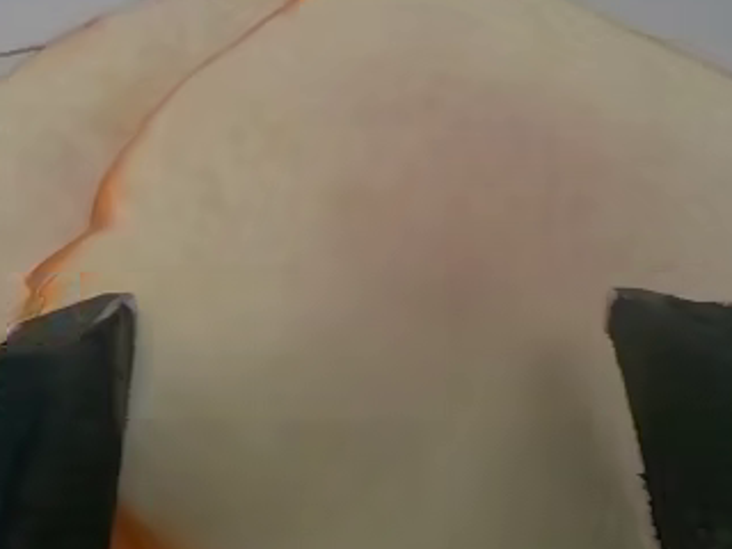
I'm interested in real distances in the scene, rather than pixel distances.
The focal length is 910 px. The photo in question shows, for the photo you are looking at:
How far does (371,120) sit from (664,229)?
0.164 feet

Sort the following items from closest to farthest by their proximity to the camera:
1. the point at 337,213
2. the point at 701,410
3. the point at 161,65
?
the point at 701,410 → the point at 337,213 → the point at 161,65

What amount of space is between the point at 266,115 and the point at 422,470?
0.211 ft

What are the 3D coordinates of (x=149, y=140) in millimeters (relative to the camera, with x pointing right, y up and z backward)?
(-34, 21, -137)

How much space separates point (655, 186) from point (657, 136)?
0.014m

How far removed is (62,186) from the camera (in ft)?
0.434

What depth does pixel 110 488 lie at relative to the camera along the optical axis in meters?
0.092

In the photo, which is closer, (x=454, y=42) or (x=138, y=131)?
(x=138, y=131)

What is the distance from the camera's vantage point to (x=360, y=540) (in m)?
0.101

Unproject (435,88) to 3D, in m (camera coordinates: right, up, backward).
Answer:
(0.012, 0.033, -0.158)

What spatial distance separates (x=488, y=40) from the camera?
17.0 cm

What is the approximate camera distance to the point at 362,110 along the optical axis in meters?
0.150

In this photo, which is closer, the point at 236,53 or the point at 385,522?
the point at 385,522

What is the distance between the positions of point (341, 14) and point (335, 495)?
0.315ft

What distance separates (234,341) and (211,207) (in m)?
0.024

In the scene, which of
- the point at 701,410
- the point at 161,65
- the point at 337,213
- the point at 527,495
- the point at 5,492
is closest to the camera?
the point at 5,492

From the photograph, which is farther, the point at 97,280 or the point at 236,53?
the point at 236,53

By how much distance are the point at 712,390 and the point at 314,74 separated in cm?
9.3

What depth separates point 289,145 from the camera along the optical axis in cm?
14.1

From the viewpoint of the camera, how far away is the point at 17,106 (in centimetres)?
14.3

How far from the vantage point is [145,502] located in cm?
9.8

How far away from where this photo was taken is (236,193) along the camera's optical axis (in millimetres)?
132

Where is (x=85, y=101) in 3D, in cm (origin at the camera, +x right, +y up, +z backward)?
(-4.7, 2.9, -14.6)
